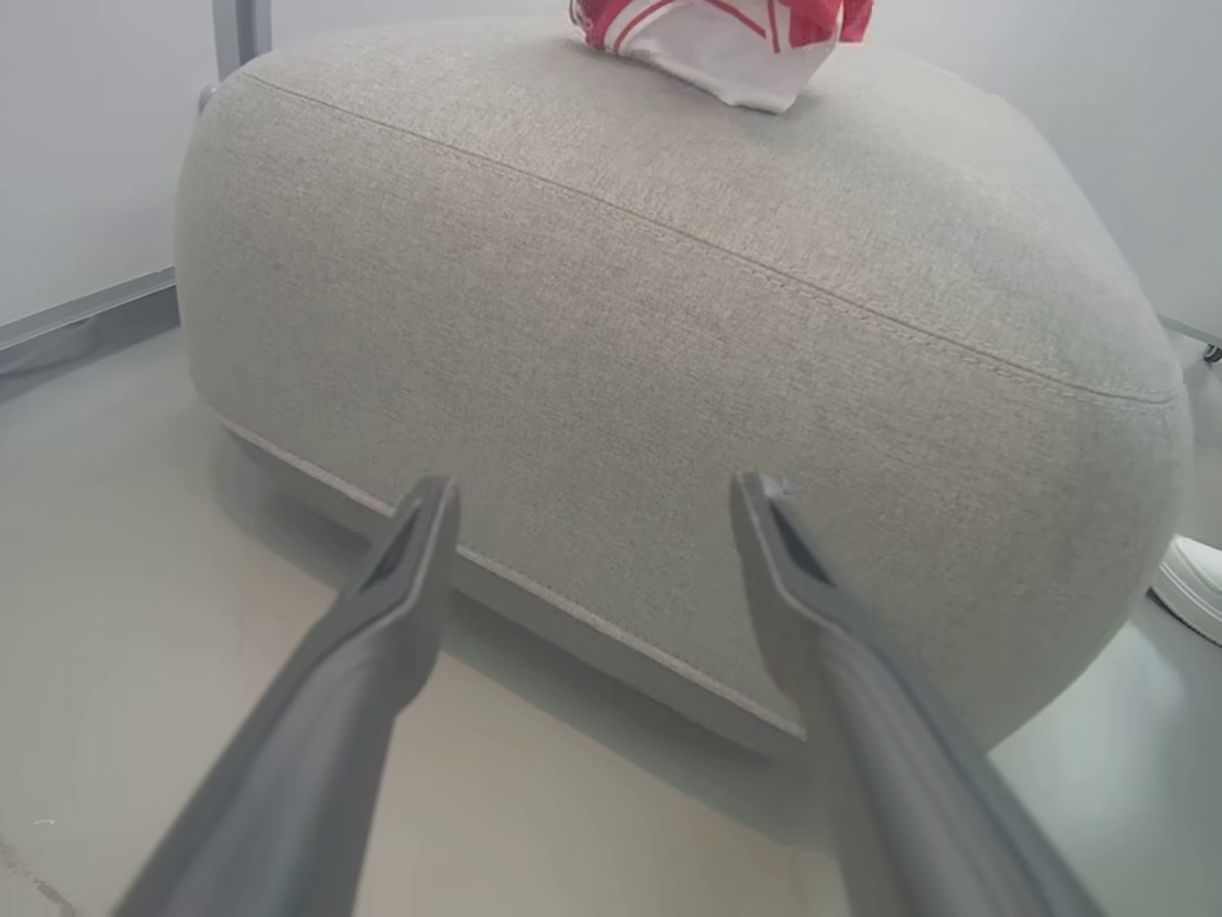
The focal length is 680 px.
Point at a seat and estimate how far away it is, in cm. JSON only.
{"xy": [690, 304], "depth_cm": 28.5}
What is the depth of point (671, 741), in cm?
45.2
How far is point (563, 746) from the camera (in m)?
0.435
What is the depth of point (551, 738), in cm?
43.7
